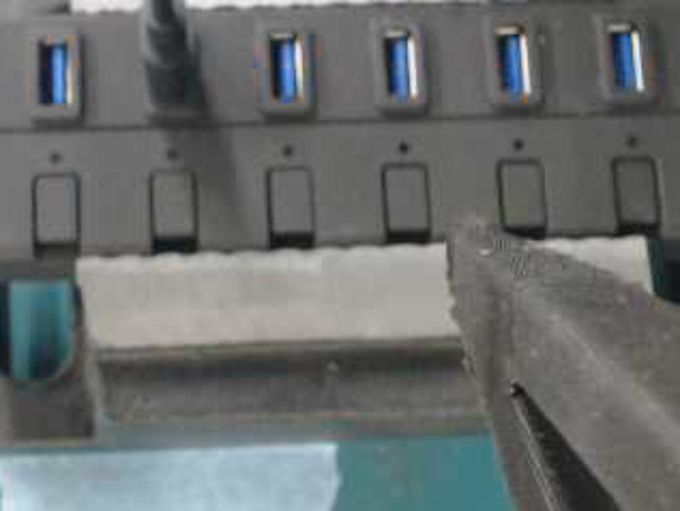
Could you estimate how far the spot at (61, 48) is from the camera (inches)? I'd say 10 in.
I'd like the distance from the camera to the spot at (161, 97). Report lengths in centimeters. It's about 24 cm away.
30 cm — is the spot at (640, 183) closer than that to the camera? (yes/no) Yes.
